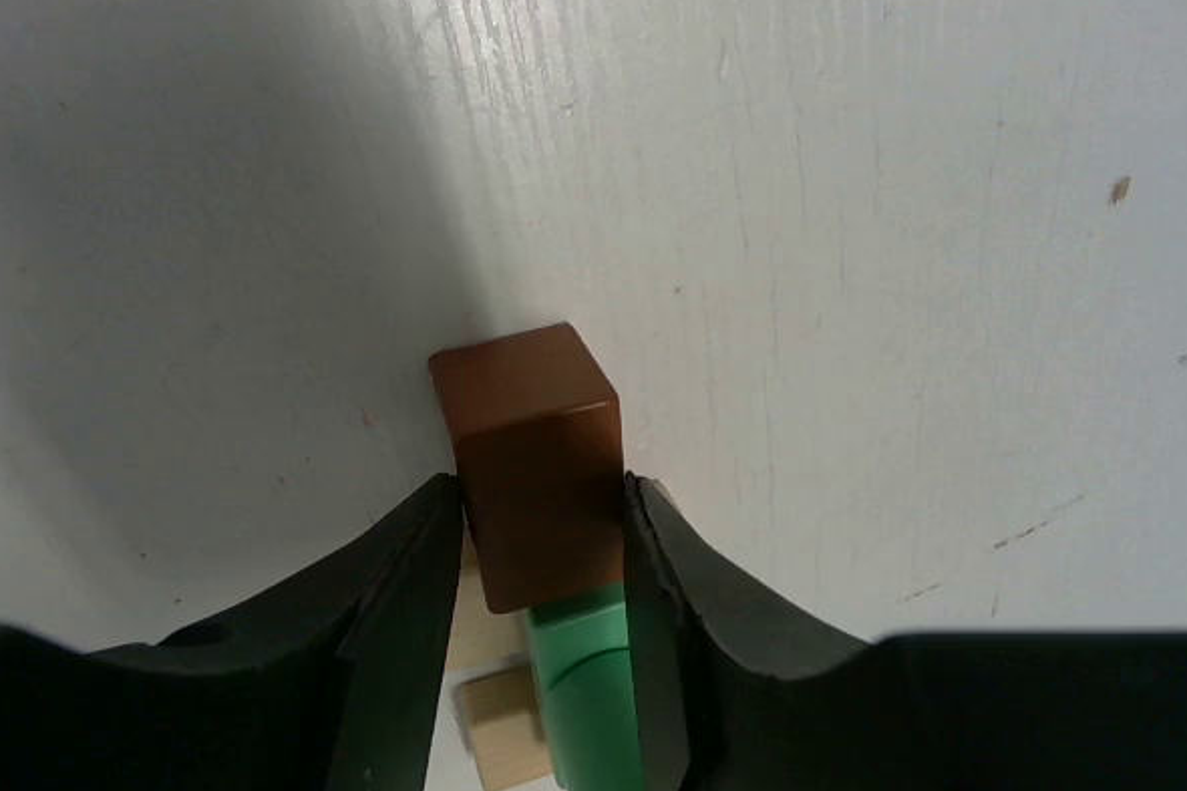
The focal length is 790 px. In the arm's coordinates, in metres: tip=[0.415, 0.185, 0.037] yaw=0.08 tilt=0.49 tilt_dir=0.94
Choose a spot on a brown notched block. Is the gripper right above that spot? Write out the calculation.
Brown notched block: at (526, 401)
Spot straight below the gripper: (540, 492)
Offset right in the image ~ -0.003 m
Offset up in the image ~ 0.022 m
Image right, in the arm's axes = (cos(yaw), sin(yaw)) = (cos(0.08), sin(0.08)) = (0.997, 0.080)
Image up, in the arm's axes = (-sin(yaw), cos(yaw)) = (-0.080, 0.997)
Move = offset right * image right + offset up * image up = -0.003 * (0.997, 0.080) + 0.022 * (-0.080, 0.997) = (-0.005, 0.022) m
New position = tip + move = (0.415, 0.185) + (-0.005, 0.022) = (0.410, 0.207) m
Distance to move = sqrt((-0.005)**2 + 0.022**2) = 0.023 m
Lined up (within 0.02 m)? 0.023 >= 0.02, so no
